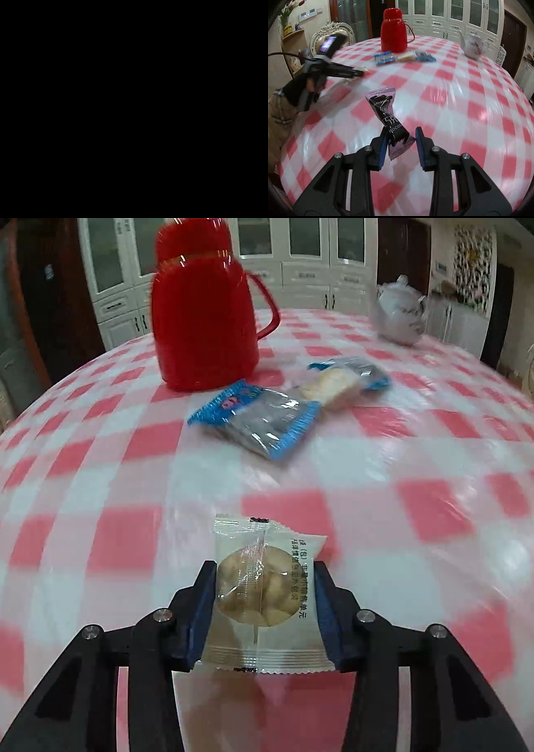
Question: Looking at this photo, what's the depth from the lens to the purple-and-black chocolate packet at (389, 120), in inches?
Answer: 4.0

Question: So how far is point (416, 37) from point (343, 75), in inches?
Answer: 31.8

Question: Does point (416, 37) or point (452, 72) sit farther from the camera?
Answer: point (416, 37)

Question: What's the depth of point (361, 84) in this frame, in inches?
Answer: 10.5

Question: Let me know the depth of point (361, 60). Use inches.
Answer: 16.0

